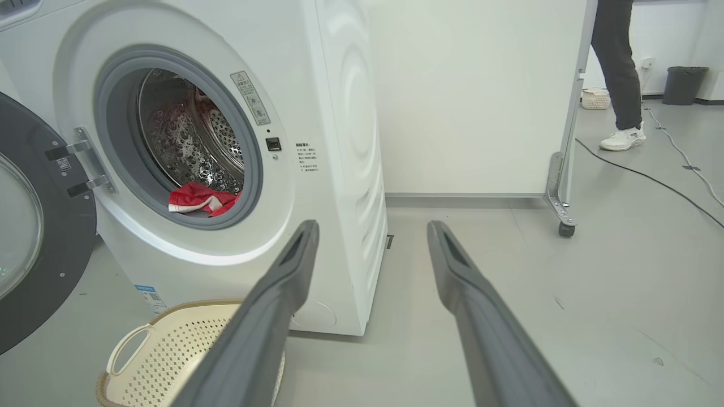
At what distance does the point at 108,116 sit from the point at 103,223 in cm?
24.8

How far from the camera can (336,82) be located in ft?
1.44

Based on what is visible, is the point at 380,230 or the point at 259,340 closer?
the point at 259,340

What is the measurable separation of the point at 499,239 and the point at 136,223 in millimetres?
995

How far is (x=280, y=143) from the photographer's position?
0.43 meters

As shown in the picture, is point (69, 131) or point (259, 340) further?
point (69, 131)

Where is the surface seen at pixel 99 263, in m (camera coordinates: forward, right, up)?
(1.081, -1.023, -0.149)

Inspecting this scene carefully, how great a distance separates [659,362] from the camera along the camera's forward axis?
498 millimetres

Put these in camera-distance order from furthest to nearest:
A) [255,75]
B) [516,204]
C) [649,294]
[516,204]
[649,294]
[255,75]

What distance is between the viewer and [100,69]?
1.396ft

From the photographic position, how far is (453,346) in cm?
60.4

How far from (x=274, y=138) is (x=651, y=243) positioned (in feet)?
3.52

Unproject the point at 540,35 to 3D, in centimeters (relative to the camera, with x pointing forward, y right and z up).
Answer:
(75.0, 50.9, 53.4)

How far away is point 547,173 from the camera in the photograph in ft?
3.11

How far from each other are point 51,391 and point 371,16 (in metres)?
1.28

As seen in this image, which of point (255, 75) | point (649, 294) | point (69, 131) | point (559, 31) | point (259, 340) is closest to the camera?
point (259, 340)

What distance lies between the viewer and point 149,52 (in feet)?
1.32

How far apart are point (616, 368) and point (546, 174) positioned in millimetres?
649

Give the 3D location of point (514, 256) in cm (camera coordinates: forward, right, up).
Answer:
(83.1, 46.9, -9.1)

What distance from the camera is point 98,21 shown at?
37.9cm

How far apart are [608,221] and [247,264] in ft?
3.68

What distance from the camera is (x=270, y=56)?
14.57 inches

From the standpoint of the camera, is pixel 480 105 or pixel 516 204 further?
pixel 516 204
